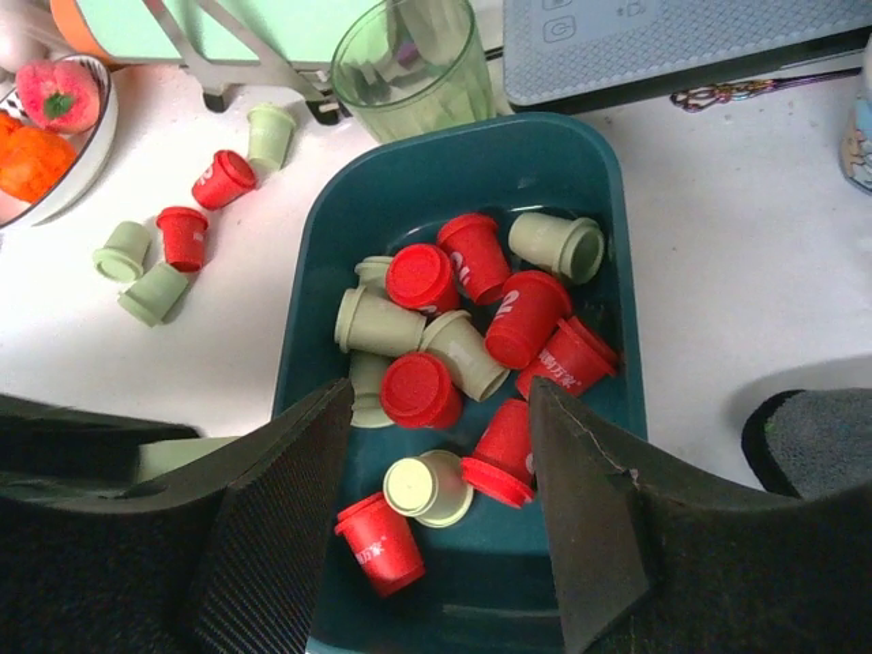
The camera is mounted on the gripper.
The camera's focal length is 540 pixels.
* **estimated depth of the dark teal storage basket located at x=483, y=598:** 24.7cm.
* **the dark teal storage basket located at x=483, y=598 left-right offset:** Right 2.6cm.
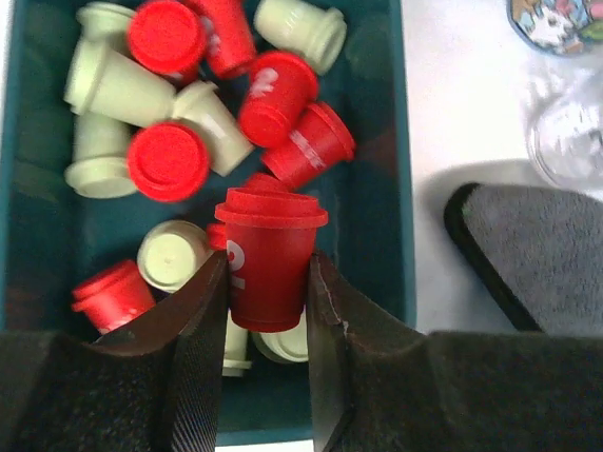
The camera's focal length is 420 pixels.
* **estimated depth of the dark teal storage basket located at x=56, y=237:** 19.3cm.
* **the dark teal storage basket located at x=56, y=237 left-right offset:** Left 9.4cm.
